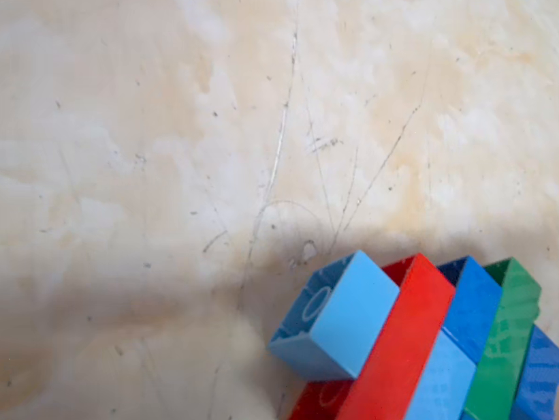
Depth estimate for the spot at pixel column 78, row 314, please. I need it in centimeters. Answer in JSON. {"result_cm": 13}
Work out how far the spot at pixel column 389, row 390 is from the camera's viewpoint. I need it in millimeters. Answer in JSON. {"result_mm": 131}
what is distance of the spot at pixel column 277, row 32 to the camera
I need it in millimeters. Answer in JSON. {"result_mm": 194}
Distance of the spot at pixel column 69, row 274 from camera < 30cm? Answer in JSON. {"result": true}
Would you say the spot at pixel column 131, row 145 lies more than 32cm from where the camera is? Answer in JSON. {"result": false}
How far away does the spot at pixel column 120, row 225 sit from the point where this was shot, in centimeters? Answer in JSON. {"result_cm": 15}
